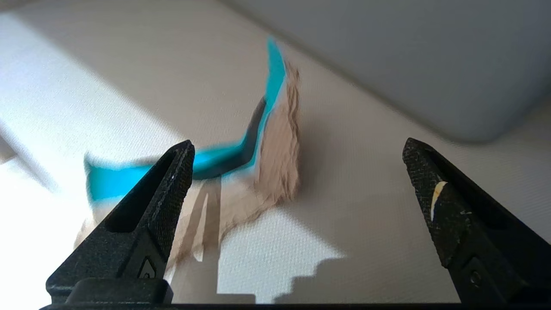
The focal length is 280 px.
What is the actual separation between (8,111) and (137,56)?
0.086 meters

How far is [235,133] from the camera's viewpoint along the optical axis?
16.0 centimetres

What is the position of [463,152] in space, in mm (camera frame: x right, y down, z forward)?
(104, -1, 153)

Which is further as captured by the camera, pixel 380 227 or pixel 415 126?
pixel 415 126

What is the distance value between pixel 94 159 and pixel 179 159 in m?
0.080

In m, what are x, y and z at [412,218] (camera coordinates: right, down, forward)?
(0.063, 0.029, 0.128)

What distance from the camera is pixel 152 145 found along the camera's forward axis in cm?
15.5

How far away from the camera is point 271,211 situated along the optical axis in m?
0.131

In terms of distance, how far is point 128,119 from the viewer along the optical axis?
16.7 cm

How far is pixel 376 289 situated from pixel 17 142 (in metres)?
0.202

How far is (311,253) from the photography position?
0.392ft

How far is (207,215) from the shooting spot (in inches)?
5.08

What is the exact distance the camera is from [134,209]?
0.258 ft

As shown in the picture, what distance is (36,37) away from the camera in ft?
0.727

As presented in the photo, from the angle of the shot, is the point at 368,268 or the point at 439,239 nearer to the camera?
the point at 439,239

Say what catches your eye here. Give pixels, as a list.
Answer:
- torn teal-and-brown cardboard scrap (262, 159)

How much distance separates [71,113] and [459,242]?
208 mm

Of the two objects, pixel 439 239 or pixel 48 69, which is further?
pixel 48 69
